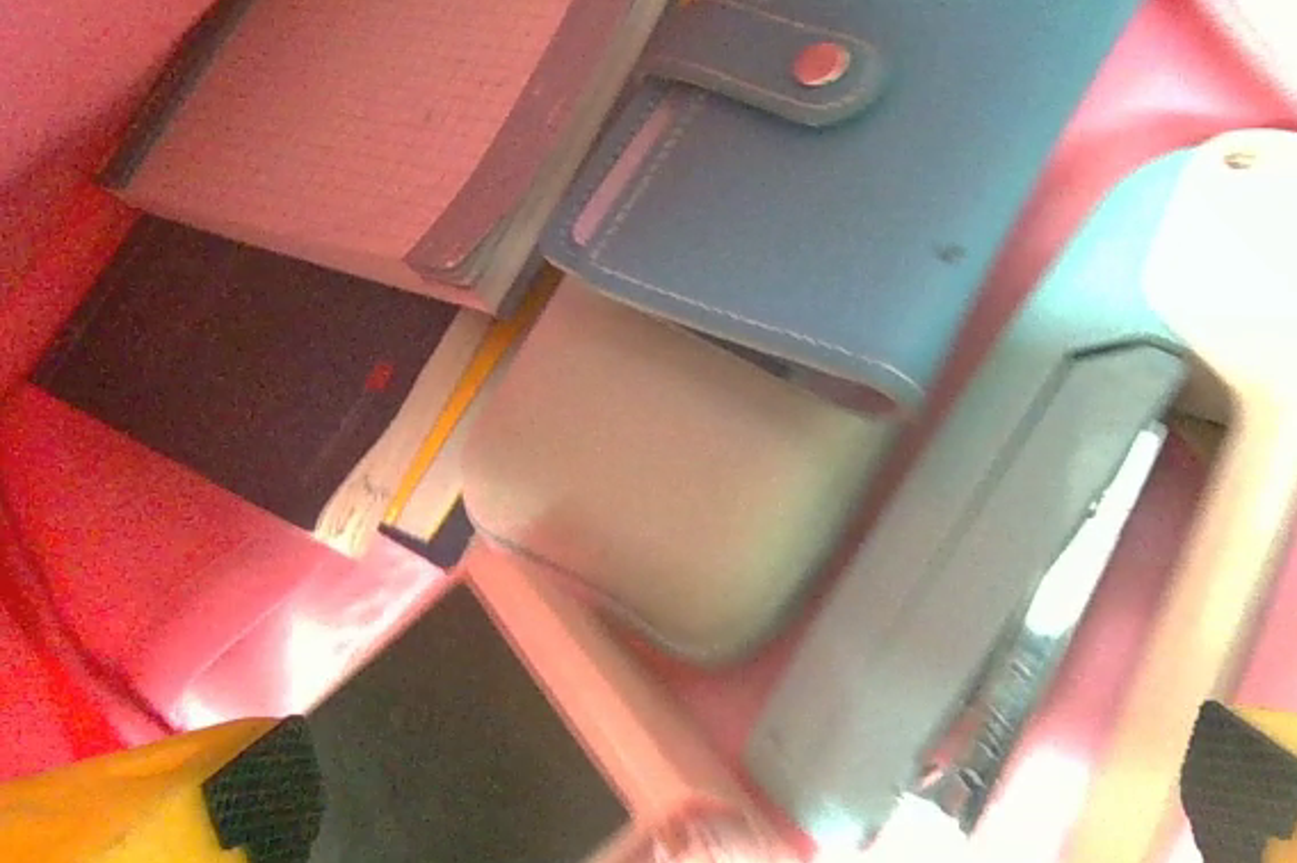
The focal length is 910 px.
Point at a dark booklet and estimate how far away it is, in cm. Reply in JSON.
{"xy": [218, 375], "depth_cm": 21.7}
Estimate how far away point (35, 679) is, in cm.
22.8
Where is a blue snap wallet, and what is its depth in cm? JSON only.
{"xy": [868, 124], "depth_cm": 15.9}
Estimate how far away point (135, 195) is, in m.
0.24
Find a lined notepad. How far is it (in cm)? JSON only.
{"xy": [389, 101], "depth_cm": 21.6}
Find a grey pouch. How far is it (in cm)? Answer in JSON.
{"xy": [640, 478], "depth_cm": 16.9}
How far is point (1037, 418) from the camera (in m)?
0.16
